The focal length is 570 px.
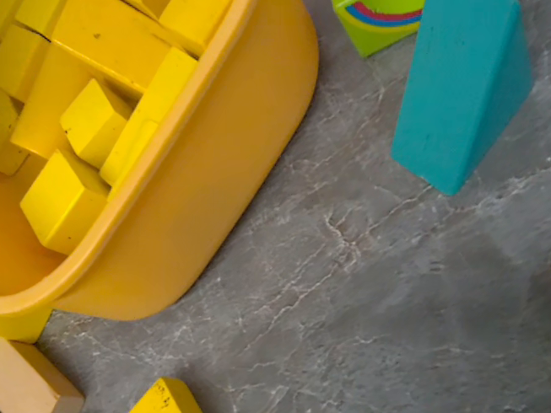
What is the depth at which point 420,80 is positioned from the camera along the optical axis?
0.187 m

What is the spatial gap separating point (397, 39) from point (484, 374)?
0.118 metres

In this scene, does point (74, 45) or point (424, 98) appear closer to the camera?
point (424, 98)

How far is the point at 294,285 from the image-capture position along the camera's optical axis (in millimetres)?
208

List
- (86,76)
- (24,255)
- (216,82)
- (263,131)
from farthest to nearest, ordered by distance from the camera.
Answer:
(86,76)
(24,255)
(263,131)
(216,82)

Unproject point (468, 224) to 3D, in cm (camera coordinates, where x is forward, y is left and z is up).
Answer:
(18.4, -6.2, -0.6)

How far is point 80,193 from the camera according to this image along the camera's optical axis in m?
0.234

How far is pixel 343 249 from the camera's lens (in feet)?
0.666

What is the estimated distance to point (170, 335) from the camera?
22.9cm

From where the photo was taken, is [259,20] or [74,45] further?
[74,45]

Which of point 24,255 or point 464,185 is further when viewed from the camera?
point 24,255

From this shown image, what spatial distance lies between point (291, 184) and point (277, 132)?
2.1cm

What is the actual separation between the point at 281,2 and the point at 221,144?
4.5 cm

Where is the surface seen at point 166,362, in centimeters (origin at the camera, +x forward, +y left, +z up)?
(22.5, 4.4, -6.0)

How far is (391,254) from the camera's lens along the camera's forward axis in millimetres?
193

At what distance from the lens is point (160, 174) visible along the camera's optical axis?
0.584 feet

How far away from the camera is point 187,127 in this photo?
17.7cm

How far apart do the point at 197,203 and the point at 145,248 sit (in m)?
0.023

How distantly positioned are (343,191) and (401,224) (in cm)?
2.6

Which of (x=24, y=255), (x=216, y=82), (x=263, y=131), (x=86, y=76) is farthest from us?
(x=86, y=76)

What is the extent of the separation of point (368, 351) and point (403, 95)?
0.287 feet

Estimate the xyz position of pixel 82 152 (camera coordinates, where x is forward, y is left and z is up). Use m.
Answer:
(0.250, 0.082, 0.020)

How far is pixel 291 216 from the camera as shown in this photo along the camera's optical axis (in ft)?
0.718
